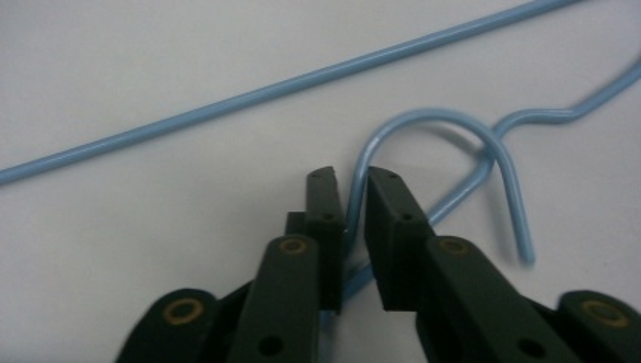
Operator: Of the hook seen at (445, 115) and the surface at (476, 304), which has the smaller depth? Use a full sentence.
Robot: Of the surface at (476, 304) and the hook seen at (445, 115), the one nearer the lens is the surface at (476, 304).
Operator: How far away from the viewer does the surface at (254, 221) sit, in cm? Use a full sentence.
Robot: In this image, the depth of the surface at (254, 221) is roughly 11.5 centimeters.
Operator: Compute the depth of the surface at (245, 206) in camera coordinates. I need it in cm. Use a full sentence.
Robot: The camera sees the surface at (245, 206) at a depth of 11.6 centimeters.
Operator: How far away from the viewer does the surface at (106, 224) sit, in cm? Use a full sentence.
Robot: The surface at (106, 224) appears at a camera distance of 12.0 centimeters.
Operator: Say the depth of the surface at (563, 124). I need it in cm. Use a full sentence.
Robot: Relative to the camera, the surface at (563, 124) sits at a depth of 10.9 centimeters.
Operator: I want to know how far the surface at (41, 236) is from the camera. I need it in cm. Use a full sentence.
Robot: In camera coordinates, the surface at (41, 236) has a depth of 12.2 centimeters.
Operator: depth of the surface at (504, 80)
I need it in cm. Use a full sentence.
Robot: From the lens, the surface at (504, 80) is about 11.2 centimeters away.
